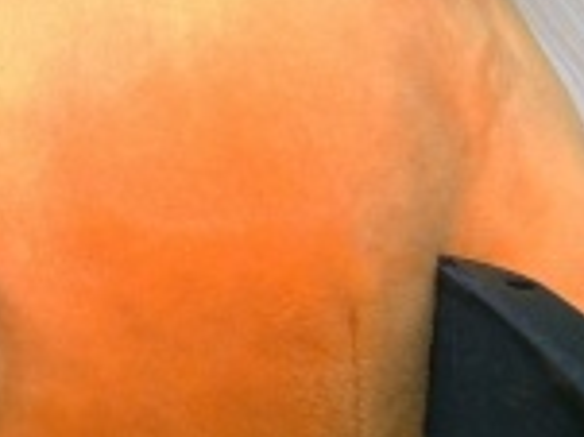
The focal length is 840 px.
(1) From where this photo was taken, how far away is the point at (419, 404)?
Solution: 9.4 centimetres
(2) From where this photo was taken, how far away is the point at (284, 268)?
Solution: 8.5 centimetres
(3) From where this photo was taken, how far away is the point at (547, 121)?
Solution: 10.6 centimetres
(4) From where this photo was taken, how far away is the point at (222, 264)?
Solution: 8.4 centimetres
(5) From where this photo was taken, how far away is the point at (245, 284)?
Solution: 8.5 centimetres
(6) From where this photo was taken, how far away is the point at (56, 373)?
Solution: 8.3 centimetres
